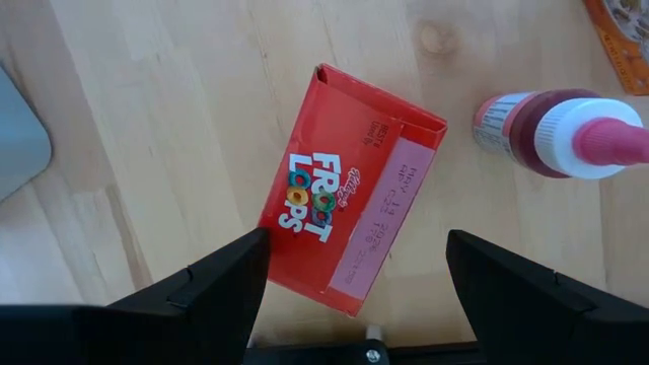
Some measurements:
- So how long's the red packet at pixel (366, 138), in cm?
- Roughly 7.0 cm.
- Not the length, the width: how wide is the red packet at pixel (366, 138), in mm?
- Roughly 41 mm.
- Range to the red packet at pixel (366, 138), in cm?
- Roughly 9.5 cm.
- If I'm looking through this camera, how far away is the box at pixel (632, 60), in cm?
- Roughly 16.9 cm.
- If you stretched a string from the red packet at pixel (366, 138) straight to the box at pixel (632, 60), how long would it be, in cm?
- Roughly 17.3 cm.
